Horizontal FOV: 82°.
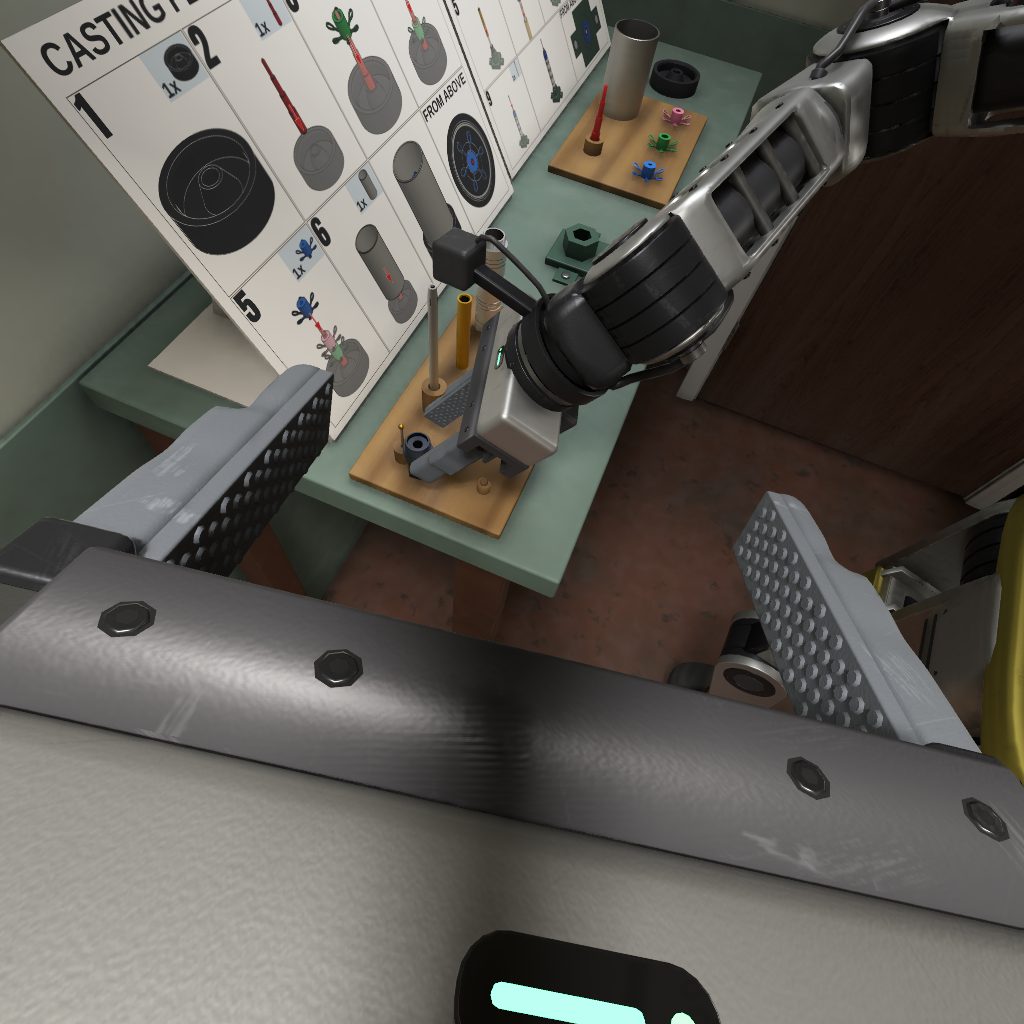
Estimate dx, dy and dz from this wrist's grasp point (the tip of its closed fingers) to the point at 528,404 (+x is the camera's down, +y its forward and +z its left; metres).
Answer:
(-0.054, 0.210, -0.001)

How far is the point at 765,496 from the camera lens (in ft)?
0.493

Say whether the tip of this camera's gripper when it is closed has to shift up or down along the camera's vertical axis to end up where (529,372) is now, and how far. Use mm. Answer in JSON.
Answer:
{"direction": "up", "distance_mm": 71}

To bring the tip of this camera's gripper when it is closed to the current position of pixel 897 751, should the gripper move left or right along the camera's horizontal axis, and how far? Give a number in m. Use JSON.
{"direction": "right", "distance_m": 0.036}

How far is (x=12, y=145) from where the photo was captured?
419 mm

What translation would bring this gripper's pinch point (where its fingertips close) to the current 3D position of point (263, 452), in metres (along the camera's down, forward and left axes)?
(0.001, -0.043, 0.055)

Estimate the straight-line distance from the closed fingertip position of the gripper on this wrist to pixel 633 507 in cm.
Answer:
141.4

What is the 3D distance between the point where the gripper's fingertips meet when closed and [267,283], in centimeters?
39.3

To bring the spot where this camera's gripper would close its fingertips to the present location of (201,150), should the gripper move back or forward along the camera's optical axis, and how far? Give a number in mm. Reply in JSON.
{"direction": "forward", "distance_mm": 250}

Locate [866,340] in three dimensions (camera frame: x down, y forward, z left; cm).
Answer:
(-40.5, 139.6, -83.7)

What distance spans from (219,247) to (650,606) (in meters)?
1.192

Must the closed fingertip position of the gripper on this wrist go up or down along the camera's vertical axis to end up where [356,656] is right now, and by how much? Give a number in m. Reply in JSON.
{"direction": "down", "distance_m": 0.027}

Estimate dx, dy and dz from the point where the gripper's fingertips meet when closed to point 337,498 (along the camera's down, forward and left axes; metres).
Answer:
(0.000, 0.360, 0.160)

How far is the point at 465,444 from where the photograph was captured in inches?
14.67

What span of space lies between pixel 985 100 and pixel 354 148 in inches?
18.35

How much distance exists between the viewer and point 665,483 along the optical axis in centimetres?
158.1

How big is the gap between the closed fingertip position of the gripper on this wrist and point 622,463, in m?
1.480

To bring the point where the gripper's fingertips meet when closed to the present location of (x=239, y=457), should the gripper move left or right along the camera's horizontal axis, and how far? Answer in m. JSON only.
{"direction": "left", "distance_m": 0.057}

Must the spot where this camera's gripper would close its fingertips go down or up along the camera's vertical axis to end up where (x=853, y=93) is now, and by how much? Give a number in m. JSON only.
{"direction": "up", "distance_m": 0.253}
